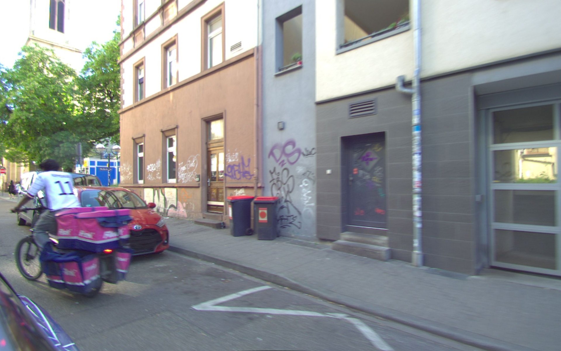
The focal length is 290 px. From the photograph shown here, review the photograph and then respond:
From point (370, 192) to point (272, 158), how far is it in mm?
2819

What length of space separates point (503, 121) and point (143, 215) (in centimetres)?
705

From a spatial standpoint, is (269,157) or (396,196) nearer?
(396,196)

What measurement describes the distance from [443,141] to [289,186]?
368cm

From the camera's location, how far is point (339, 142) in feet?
21.4

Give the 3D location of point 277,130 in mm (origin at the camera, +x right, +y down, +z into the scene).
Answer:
(25, -1169, 7878)

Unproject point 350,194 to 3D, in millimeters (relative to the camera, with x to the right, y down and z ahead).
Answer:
(1681, 430, 6590)

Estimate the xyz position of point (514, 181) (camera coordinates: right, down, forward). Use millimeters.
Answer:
(4201, 115, 5135)

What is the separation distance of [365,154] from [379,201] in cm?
103

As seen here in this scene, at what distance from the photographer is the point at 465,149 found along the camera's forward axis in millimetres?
4871

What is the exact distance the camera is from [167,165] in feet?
40.1

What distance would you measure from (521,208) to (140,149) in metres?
14.6

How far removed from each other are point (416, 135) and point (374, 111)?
3.30 ft

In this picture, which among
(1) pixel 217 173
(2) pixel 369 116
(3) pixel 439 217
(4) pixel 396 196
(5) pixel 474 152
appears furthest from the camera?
(1) pixel 217 173

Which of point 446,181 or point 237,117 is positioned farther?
point 237,117

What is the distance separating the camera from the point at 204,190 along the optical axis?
1013cm

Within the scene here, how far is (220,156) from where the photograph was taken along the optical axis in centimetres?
988

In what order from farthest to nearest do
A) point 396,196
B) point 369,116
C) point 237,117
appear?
point 237,117
point 369,116
point 396,196

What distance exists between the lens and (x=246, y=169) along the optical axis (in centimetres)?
853

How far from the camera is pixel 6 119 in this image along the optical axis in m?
22.4

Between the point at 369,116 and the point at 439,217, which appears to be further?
the point at 369,116

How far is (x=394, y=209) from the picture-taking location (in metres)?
5.66

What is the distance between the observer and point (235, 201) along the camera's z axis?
7.74 metres
